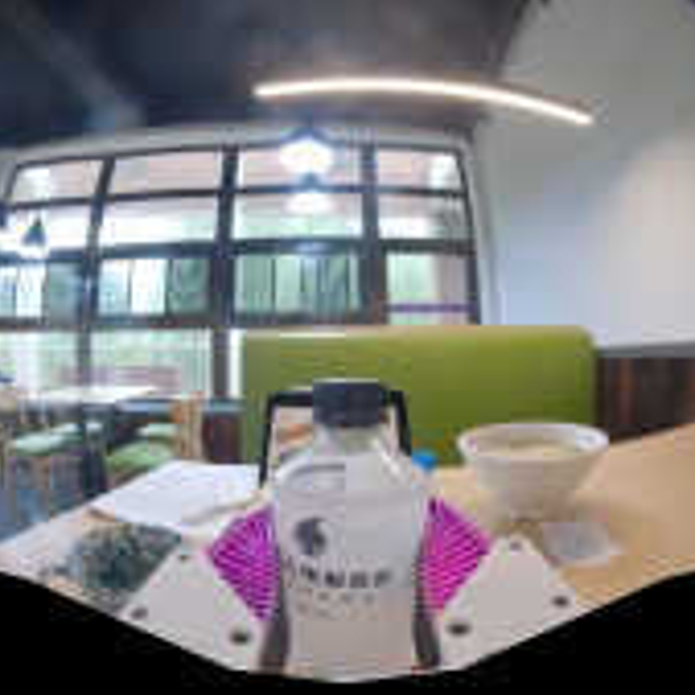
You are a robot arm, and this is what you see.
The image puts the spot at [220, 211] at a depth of 297 cm.
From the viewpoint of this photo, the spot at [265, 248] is 307 cm away.
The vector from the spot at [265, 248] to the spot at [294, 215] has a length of 42 cm.
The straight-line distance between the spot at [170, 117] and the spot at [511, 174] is 314 cm.
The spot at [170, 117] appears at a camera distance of 260 cm.
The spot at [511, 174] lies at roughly 243 cm from the camera.
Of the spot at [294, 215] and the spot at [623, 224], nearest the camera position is the spot at [623, 224].
